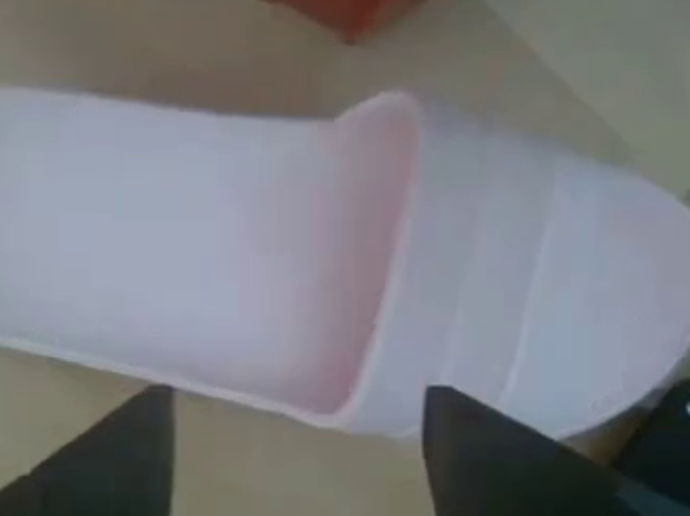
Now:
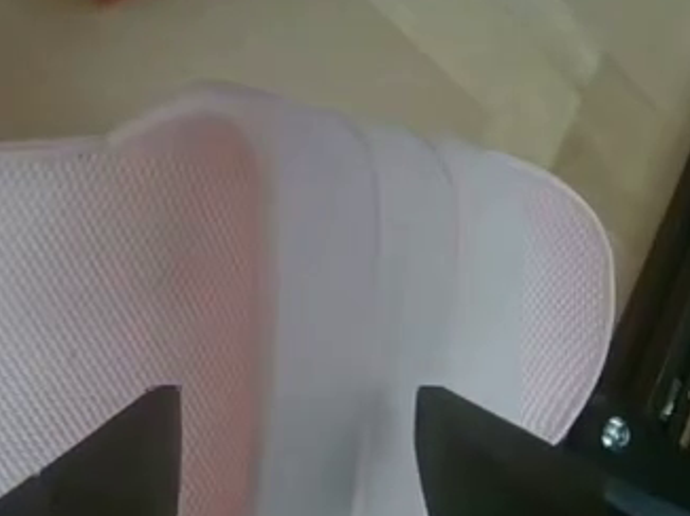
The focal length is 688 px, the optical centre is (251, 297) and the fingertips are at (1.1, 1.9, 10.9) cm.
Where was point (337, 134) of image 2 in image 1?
[476, 126]
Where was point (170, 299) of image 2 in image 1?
[348, 226]
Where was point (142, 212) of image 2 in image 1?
[351, 169]
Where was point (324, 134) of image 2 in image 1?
[469, 130]
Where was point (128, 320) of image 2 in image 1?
[321, 234]
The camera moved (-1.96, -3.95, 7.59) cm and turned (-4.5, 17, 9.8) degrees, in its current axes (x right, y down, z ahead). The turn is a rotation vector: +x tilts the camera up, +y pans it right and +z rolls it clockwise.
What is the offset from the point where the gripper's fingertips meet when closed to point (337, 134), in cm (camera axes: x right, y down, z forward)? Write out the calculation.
In image 1: (476, 126)
Lens distortion: small
Without the rotation = (476, 126) rotated by (4.5, -17, -9.8) degrees = (232, 58)
Parallax in x = 232 - 337 = -105 px
Pixels from centre = 232 - 251 = -19 px
Depth = (focal length · move right - pixels from centre · move ahead) / parallax = (688 · (-1.96) - (-19) · 7.59) / (-105) = (-1348.48 - (-144.21)) / (-105) = -1204.27 / (-105) = 11.5 cm
Right of the camera = (x - centre x) · depth / focal length = (337 - 251) · 11.5 / 688 = 1.4 cm
Down from the camera = (y - centre y) · depth / focal length = (134 - 297) · 11.5 / 688 = -2.7 cm
From the fingertips = (right, down, depth) - fingertips = (1.4, -2.7, 11.5) - (1.1, 1.9, 10.9) = (0.3, -4.6, 0.6) cm
Between the fingers? no
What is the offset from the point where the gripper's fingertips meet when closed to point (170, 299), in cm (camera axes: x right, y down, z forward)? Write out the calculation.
In image 1: (348, 226)
Lens distortion: small
Without the rotation = (348, 226) rotated by (4.5, -17, -9.8) degrees = (125, 172)
Parallax in y = 172 - 299 = -127 px
Pixels from centre = 172 - 297 = -125 px
Depth = (focal length · move down - pixels from centre · move ahead) / parallax = (688 · (-3.95) - (-125) · 7.59) / (-127) = (-2717.6 - (-948.75)) / (-127) = -1768.85 / (-127) = 13.9 cm
Right of the camera = (x - centre x) · depth / focal length = (170 - 251) · 13.9 / 688 = -1.6 cm
Down from the camera = (y - centre y) · depth / focal length = (299 - 297) · 13.9 / 688 = 0.0 cm
From the fingertips = (right, down, depth) - fingertips = (-1.6, 0.0, 13.9) - (1.1, 1.9, 10.9) = (-2.7, -1.9, 3.0) cm
Between the fingers? no
